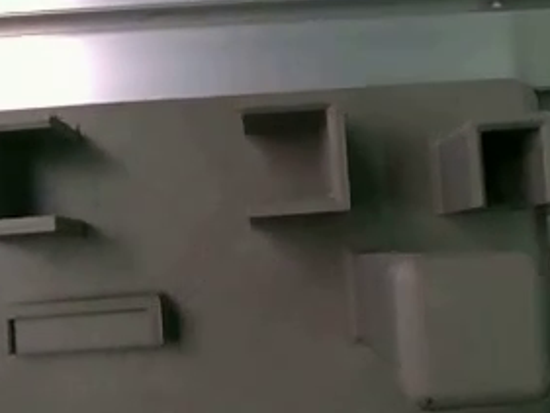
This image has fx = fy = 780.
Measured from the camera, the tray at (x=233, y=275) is 281 millimeters away.
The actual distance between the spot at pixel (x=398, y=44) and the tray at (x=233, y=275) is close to 107 millimeters.
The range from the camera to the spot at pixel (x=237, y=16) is 295 millimeters.
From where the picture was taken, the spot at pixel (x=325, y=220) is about 282 millimeters away.
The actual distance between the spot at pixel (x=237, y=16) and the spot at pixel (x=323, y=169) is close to 69 millimeters.
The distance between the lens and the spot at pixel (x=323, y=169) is 276 millimeters.
